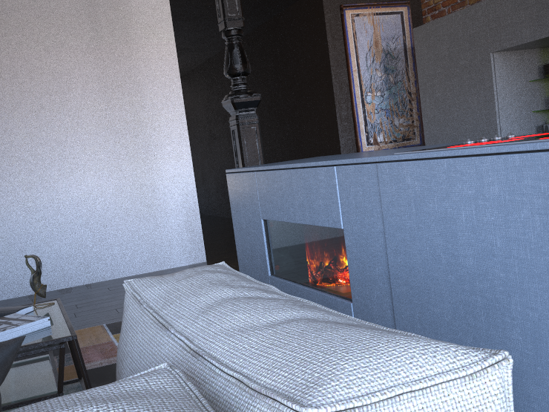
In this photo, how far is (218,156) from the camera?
1015cm

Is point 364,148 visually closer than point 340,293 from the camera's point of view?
No

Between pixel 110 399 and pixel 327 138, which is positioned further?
pixel 327 138

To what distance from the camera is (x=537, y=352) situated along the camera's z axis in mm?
1692

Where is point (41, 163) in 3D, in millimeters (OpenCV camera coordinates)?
(-1946, -353, 5436)

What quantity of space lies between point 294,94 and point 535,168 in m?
5.81

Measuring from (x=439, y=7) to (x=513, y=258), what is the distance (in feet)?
17.5

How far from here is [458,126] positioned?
5444 millimetres

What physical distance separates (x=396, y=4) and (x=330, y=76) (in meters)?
1.01

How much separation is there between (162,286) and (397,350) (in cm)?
77

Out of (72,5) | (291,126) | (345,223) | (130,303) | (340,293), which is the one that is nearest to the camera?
(130,303)

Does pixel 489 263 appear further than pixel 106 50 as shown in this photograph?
No

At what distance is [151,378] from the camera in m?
0.79

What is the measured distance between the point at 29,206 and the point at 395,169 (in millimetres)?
4051

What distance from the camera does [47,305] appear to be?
2641 mm

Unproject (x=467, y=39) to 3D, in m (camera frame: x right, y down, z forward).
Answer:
(1.50, -1.29, 5.18)

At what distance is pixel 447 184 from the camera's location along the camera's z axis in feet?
6.33

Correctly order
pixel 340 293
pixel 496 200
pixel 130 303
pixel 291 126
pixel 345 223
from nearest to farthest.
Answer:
pixel 130 303 < pixel 496 200 < pixel 345 223 < pixel 340 293 < pixel 291 126

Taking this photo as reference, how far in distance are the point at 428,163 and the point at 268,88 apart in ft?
20.0

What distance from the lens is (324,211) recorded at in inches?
106

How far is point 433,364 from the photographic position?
0.71 m

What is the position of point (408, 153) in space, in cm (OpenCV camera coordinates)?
(44, -17, 216)

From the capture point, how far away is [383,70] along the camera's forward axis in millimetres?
6585
